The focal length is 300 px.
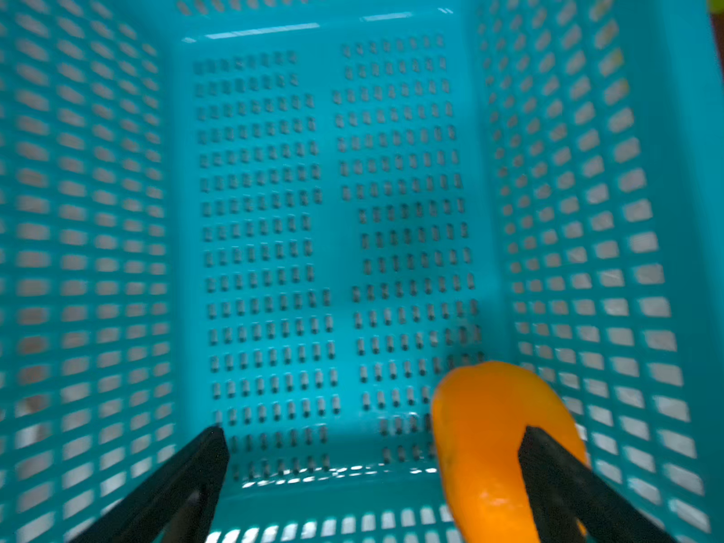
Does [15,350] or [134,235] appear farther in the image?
[134,235]

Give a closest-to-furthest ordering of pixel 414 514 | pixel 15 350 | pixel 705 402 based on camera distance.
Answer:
pixel 705 402 → pixel 15 350 → pixel 414 514

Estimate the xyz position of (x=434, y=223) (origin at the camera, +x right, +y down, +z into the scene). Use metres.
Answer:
(0.046, -0.028, 0.192)

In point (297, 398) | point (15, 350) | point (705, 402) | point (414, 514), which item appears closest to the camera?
point (705, 402)

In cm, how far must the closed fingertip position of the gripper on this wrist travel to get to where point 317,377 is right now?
9.8

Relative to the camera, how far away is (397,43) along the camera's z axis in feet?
0.664

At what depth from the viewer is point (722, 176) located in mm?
87

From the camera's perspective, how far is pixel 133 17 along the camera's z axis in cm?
17.7

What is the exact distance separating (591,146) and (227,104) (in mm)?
207

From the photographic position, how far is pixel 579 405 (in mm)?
137

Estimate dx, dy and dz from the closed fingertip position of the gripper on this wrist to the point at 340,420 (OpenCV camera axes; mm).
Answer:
(-16, 33, 89)

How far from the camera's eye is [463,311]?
0.187 meters

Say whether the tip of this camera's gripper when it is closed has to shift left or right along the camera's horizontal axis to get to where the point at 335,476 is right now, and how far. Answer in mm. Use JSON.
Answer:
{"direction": "left", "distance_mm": 19}

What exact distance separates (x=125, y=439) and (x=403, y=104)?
0.234 meters

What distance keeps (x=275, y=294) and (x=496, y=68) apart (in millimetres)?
183

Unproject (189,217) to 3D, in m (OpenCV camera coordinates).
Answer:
(-0.108, -0.032, 0.196)

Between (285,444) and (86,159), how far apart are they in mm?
173

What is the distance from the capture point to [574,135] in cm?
12.8

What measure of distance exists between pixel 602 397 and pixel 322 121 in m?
0.204

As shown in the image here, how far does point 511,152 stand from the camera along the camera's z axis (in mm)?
169

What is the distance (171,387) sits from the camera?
0.179 metres

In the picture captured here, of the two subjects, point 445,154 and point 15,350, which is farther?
point 445,154

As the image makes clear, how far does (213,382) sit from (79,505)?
7.0 cm

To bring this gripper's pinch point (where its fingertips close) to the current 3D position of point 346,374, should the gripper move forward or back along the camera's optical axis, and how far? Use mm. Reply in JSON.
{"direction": "forward", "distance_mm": 91}

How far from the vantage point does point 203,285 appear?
0.193 metres

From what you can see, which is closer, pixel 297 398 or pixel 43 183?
pixel 43 183

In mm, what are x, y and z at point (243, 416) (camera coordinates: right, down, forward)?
(-71, 82, 187)
